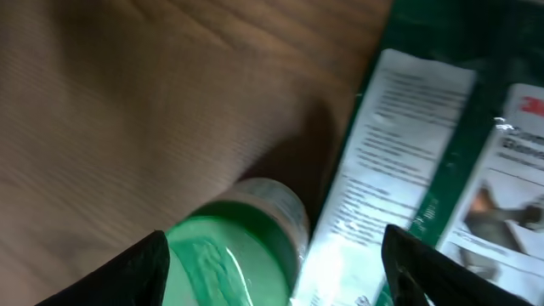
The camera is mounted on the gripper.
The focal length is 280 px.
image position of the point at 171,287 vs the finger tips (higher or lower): lower
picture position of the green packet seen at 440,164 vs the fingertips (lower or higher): higher
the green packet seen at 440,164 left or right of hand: right
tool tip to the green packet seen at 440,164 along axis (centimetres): 6.4
